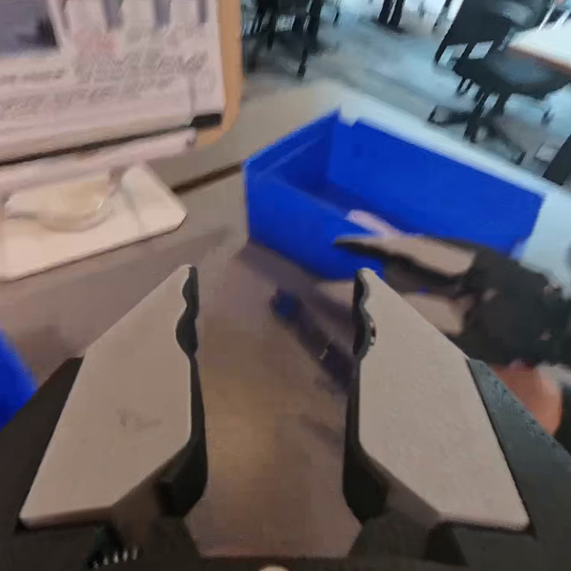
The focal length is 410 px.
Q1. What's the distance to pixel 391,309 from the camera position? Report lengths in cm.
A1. Around 10.9 centimetres

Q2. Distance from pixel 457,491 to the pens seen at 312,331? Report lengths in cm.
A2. Around 35.4 centimetres

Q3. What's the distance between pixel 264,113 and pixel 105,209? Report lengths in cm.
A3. Around 38.9 centimetres

